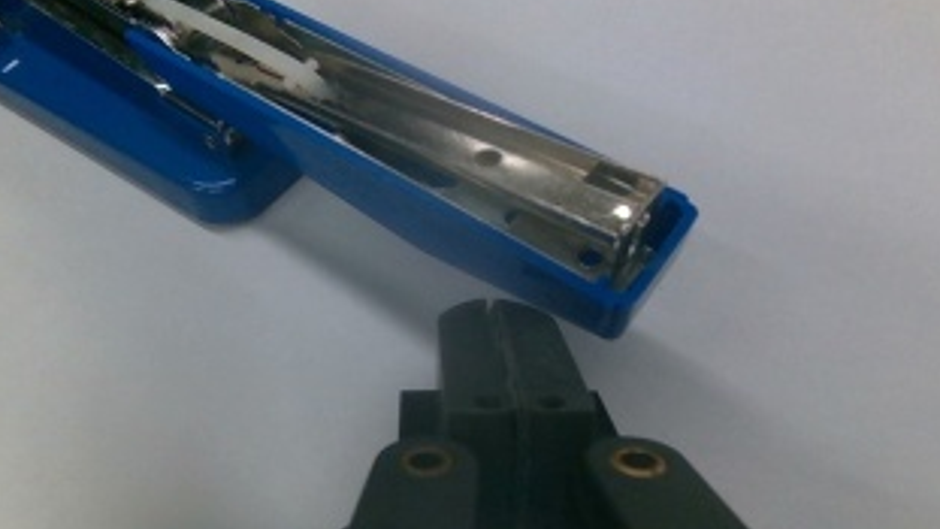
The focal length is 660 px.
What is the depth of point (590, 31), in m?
0.177
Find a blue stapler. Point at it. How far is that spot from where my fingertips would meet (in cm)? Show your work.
Where the fingertips would meet: at (483, 351), depth ≈ 11.2 cm
Blue stapler: at (204, 86), depth ≈ 12.8 cm
Ahead = object depth - fingertip depth = 12.8 - 11.2 = 1.6 cm
Right of the fingertips ≈ -5.3 cm
Down from the fingertips ≈ -5.1 cm
Distance = √(ahead² + right² + down²) = √(1.6² + (-5.3)² + (-5.1)²) = 7.5 cm
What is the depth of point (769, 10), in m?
0.180
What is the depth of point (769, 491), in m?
0.114
